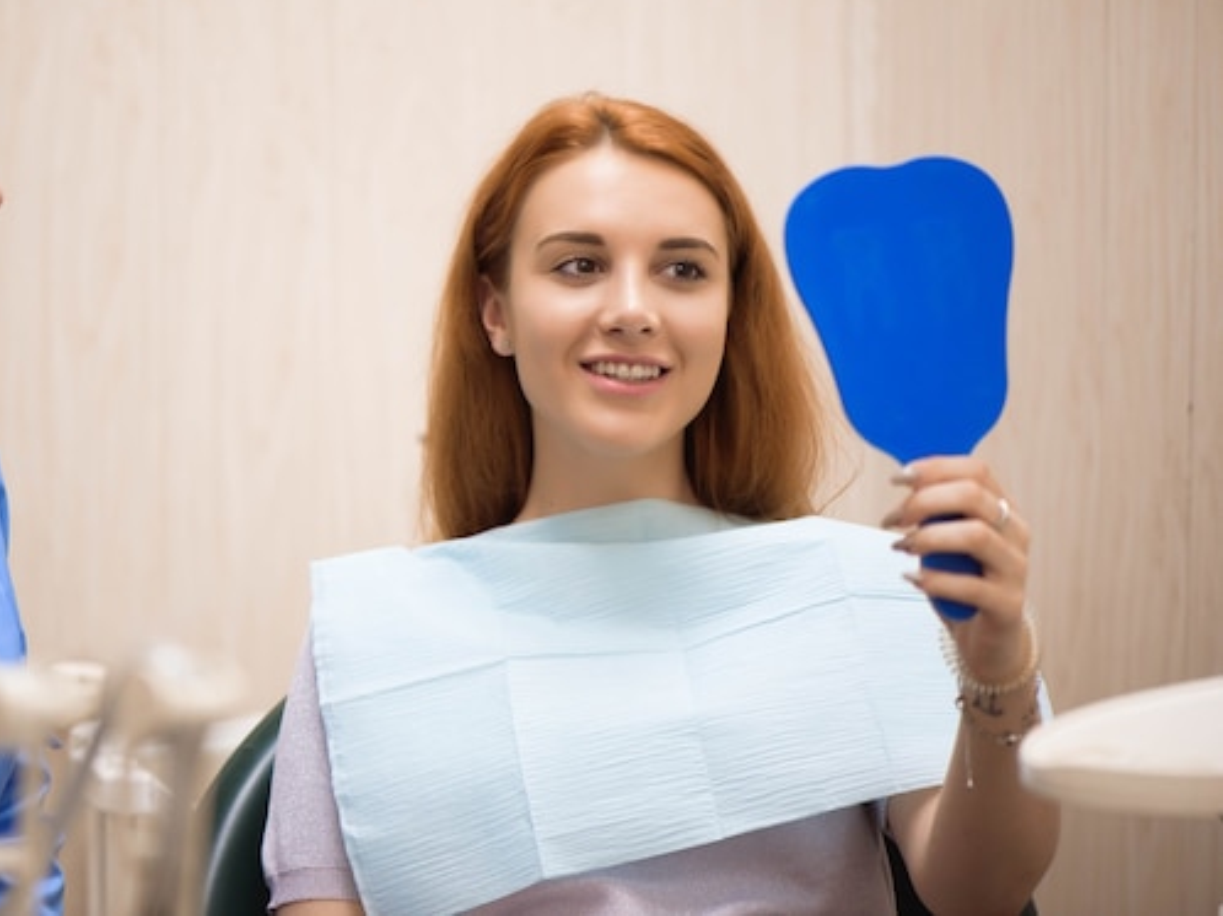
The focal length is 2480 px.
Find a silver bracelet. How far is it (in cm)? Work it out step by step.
Position in the image: (1005, 686)
Endpoints: (951, 671), (1040, 656)
Apparent size = √((1040 − 951)² + (671 − 656)²) = 90 px
Physical size ≈ 5.2 cm
Distance = focal length × physical size / apparent size = 2480 × 5.2 / 90 = 143.3 cm
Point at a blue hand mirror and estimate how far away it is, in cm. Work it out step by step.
Position in the image: (909, 305)
Endpoints: (885, 168), (963, 615)
Apparent size = √((963 − 885)² + (615 − 168)²) = 454 px
Physical size ≈ 25.1 cm
Distance = focal length × physical size / apparent size = 2480 × 25.1 / 454 = 137.1 cm
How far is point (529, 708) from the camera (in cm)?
163.5
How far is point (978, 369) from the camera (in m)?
1.362
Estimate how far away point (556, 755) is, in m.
1.615
